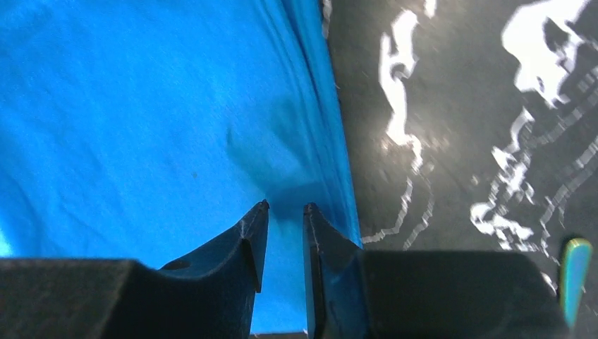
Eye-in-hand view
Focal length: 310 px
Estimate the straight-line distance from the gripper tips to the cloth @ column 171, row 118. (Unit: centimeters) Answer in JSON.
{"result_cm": 6.9}
